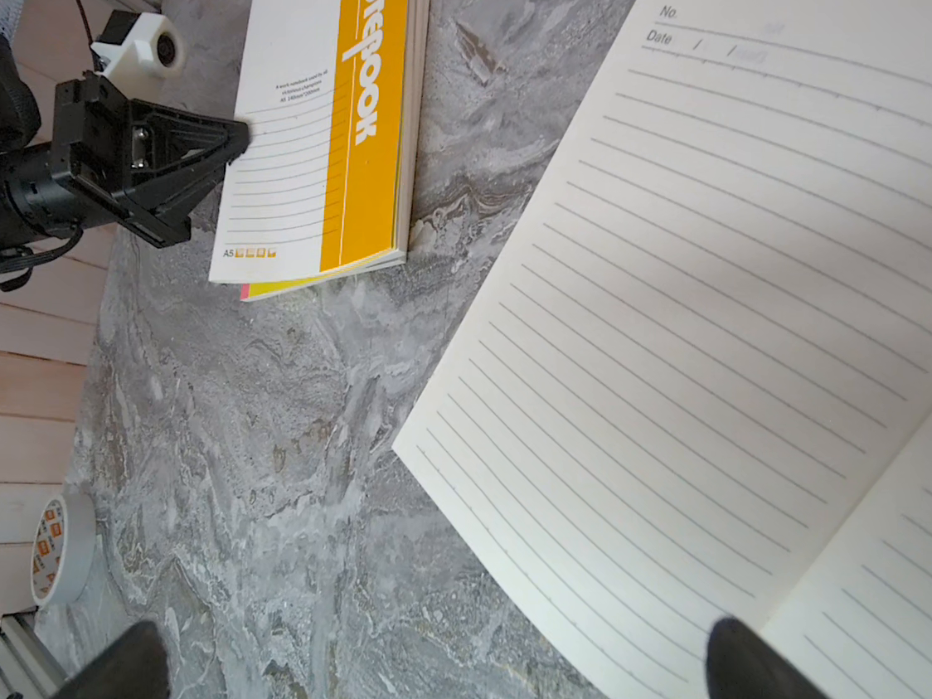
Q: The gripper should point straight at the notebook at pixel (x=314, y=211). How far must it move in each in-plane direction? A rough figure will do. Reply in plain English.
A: Before approaching the notebook at pixel (x=314, y=211), the arm must first move 3 in to the left and 0 in up.
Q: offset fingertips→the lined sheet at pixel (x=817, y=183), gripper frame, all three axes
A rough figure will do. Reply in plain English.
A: The fingertips will meet the lined sheet at pixel (x=817, y=183) after a gripper-frame move of 5 in to the right, 2 in up and 5 in forward.
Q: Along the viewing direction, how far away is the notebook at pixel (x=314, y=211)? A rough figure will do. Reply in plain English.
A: The photo places the notebook at pixel (x=314, y=211) at a depth of 13 in.
